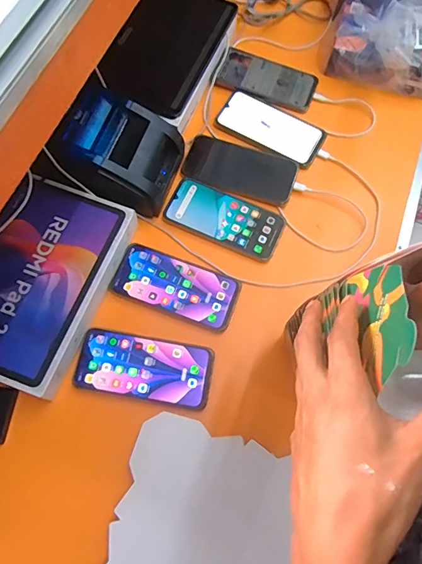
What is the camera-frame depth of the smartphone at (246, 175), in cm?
62.4
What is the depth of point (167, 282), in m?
0.55
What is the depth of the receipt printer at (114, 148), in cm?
57.0
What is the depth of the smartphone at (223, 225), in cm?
59.6
